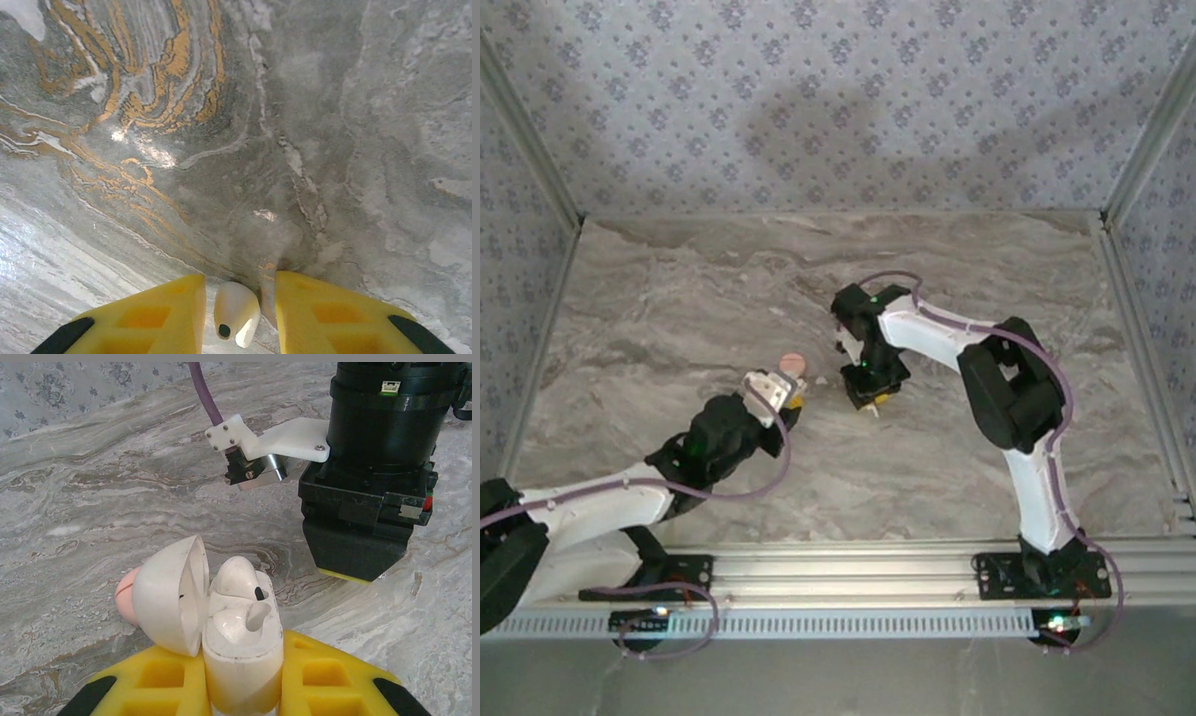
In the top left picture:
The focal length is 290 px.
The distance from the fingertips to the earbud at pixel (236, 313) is 0.9 centimeters.
